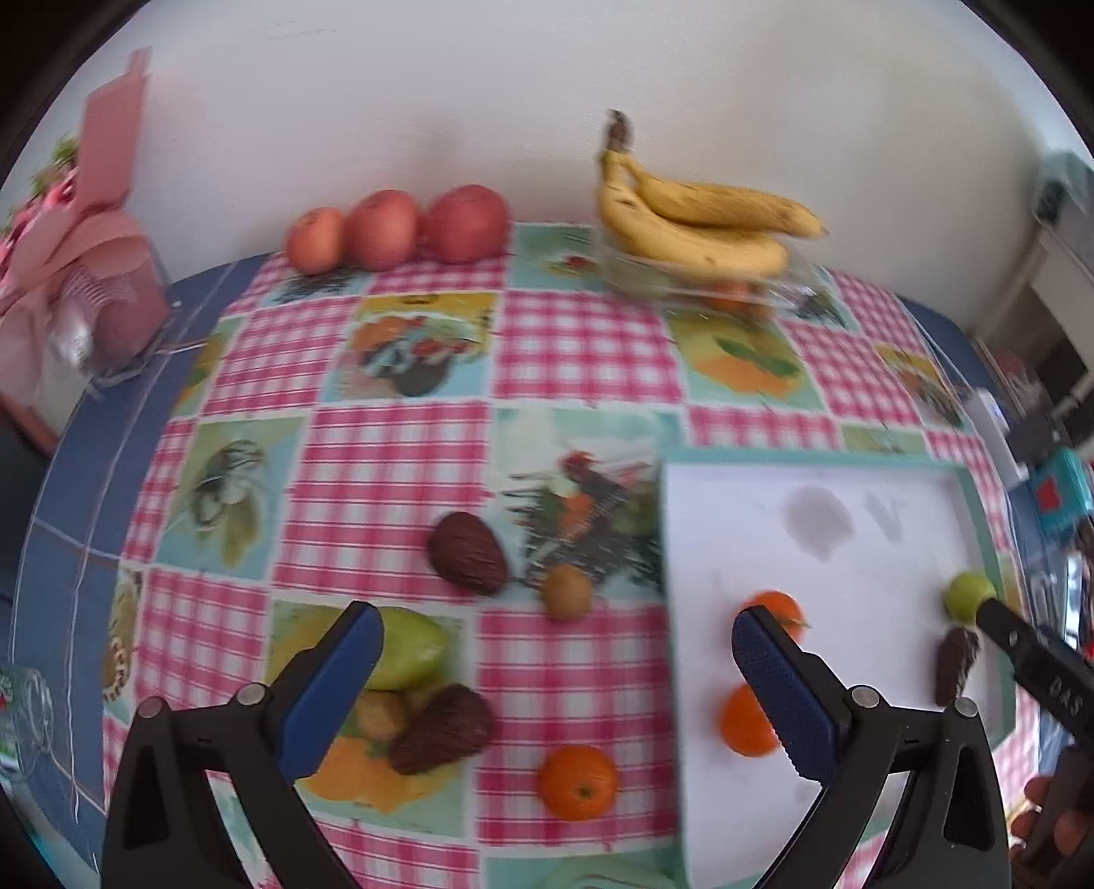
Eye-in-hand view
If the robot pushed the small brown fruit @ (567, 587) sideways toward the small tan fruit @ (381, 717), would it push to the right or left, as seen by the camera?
left
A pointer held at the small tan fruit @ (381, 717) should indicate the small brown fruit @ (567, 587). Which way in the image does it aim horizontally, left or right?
right
